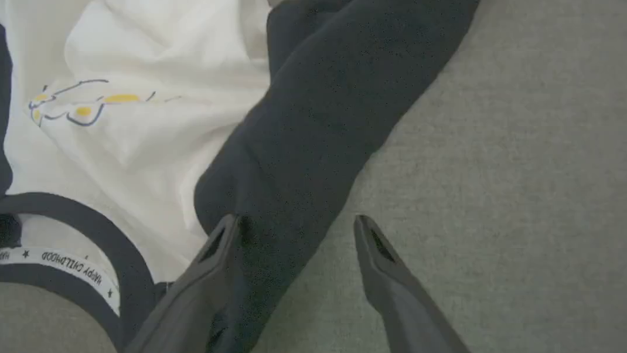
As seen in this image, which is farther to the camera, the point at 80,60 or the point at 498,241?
the point at 80,60

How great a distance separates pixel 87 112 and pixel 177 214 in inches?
2.98

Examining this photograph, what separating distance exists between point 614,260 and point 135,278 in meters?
0.217

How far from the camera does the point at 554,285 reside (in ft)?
0.412

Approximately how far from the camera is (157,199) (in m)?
0.139

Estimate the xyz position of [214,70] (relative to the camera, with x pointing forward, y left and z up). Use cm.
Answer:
(14.9, 5.2, 5.5)

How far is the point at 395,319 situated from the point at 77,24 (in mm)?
250

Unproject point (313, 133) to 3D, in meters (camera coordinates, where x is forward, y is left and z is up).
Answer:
(0.130, 0.000, 0.019)

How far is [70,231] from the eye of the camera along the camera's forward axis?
152 millimetres

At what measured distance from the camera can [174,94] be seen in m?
0.154

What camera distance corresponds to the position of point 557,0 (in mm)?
187

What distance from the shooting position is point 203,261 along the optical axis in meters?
0.084

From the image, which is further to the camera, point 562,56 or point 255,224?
point 562,56

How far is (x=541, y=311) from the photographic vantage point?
12.4 cm

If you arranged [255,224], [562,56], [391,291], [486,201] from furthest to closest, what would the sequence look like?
1. [562,56]
2. [486,201]
3. [255,224]
4. [391,291]

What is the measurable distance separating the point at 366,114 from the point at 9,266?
0.222m

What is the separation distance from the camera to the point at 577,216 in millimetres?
132

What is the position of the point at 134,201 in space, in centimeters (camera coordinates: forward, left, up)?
(13.7, 8.9, -1.2)

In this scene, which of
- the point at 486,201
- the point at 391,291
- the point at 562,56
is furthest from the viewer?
the point at 562,56

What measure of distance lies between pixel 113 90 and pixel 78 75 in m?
0.039

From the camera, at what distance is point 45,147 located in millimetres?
152

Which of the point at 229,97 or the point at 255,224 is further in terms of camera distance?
the point at 229,97

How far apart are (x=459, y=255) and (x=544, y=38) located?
5.53 inches
